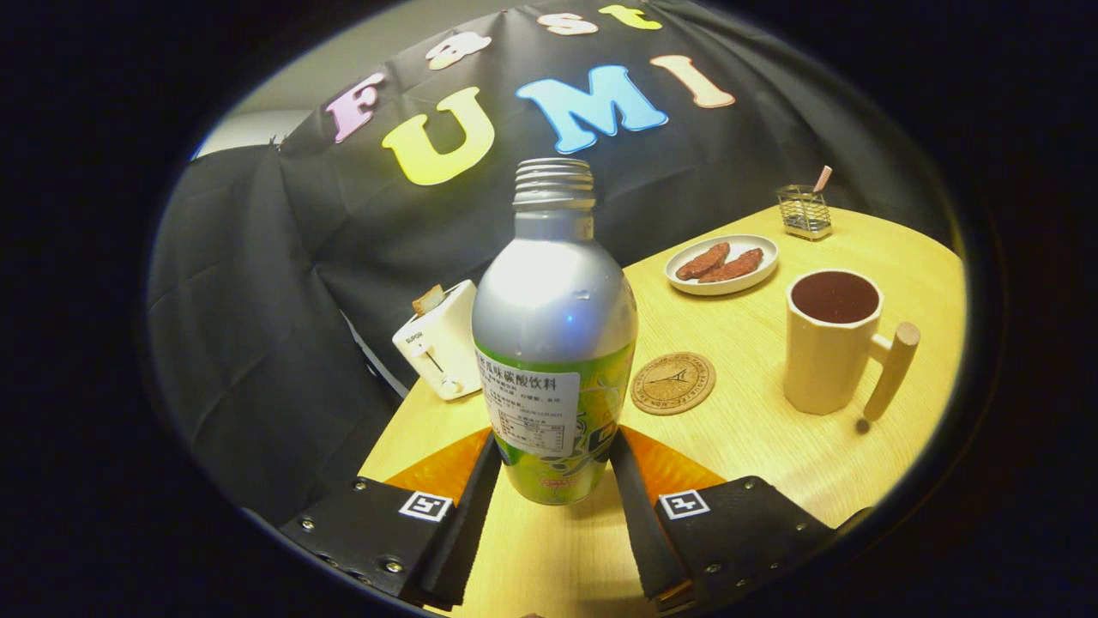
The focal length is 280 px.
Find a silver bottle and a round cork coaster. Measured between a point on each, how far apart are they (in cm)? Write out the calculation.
Silver bottle: at (554, 318), depth: about 7.7 cm
Round cork coaster: at (673, 383), depth: about 27.4 cm
Gap across the image: about 14.6 cm
Depth gap = 27.4 - 7.7 = 19.7 cm
Total distance = sqrt(gap across the image^2 + depth gap^2) = sqrt(14.6^2 + 19.7^2) = 24.5 cm
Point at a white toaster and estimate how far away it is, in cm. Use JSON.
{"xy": [442, 342], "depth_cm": 36.9}
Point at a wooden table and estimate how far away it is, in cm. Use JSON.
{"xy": [771, 446], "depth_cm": 15.0}
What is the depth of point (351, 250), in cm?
62.6
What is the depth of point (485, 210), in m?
0.610
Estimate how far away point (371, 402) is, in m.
0.676
